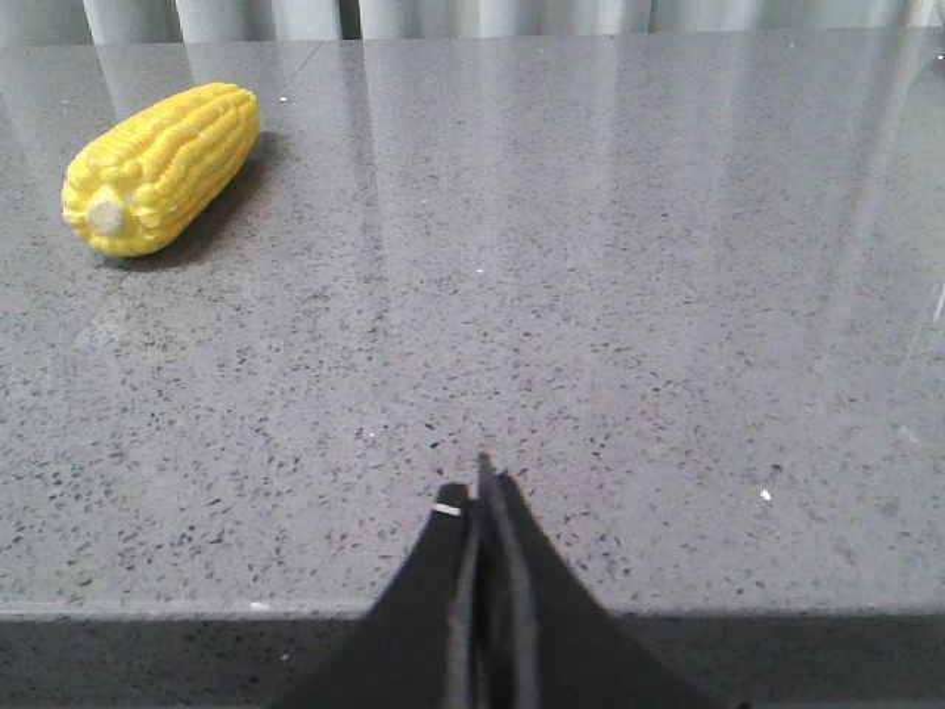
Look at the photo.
In the tool frame, the corn's up/down displacement from the approach line is 1.0 inches up.
Projected onto the approach axis, the distance from the fingertips to the corn comes to 7.8 inches.
In this image, the corn sits on the gripper's left.
